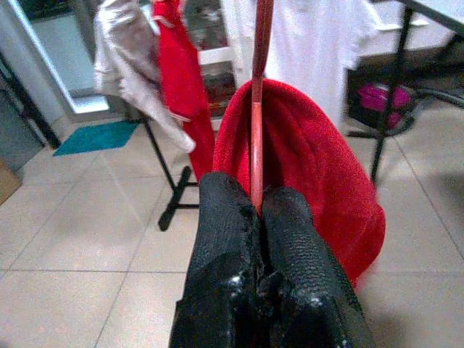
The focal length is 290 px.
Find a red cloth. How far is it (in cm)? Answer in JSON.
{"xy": [308, 157], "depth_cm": 12.2}
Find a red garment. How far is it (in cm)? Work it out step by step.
Position in the image: (183, 86)
Endpoints: (163, 94), (204, 85)
Apparent size = √((204 - 163)² + (94 - 85)²) = 42 px
Physical size ≈ 11.7 cm
Distance from the camera = focal length × physical size / apparent size = 290 × 11.7 / 42 = 80.8 cm
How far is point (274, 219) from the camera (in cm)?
7.4
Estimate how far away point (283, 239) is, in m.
0.07
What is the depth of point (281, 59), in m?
0.86
